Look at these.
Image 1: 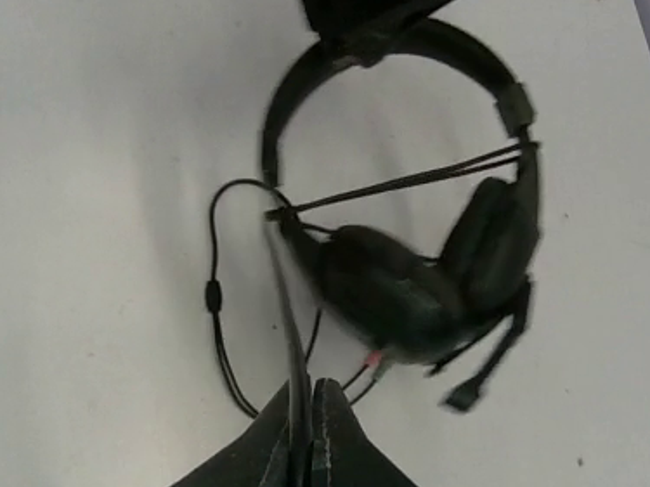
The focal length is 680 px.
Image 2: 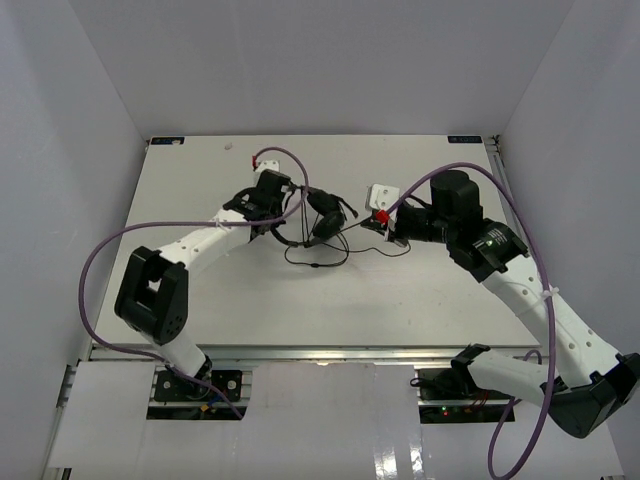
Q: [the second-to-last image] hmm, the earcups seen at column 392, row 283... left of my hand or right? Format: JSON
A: {"answer": "right"}
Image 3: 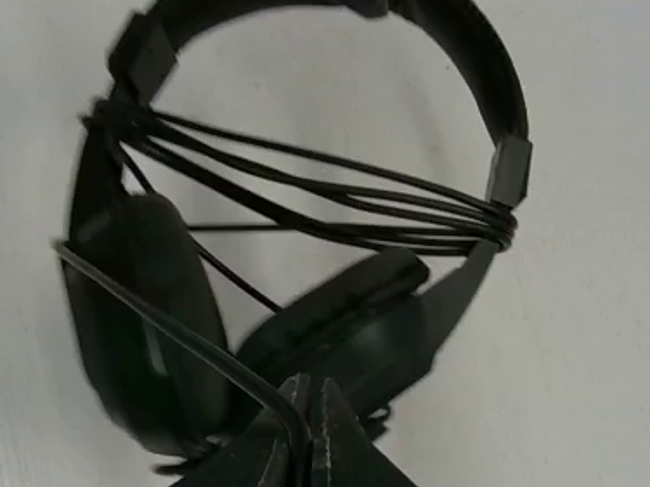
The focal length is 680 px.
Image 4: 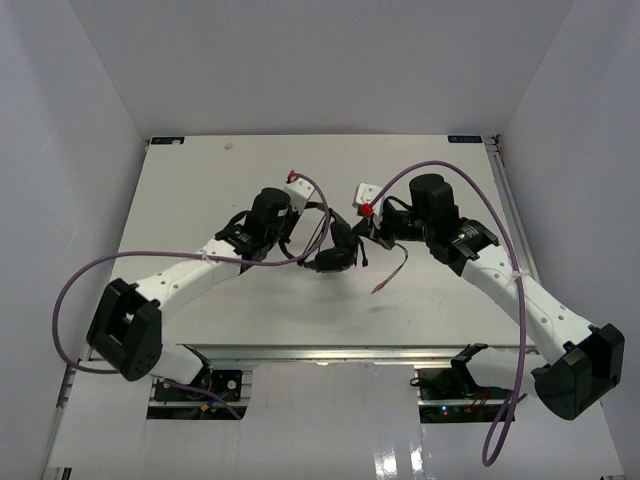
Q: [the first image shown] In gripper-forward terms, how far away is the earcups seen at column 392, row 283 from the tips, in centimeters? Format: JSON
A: {"answer_cm": 14.9}
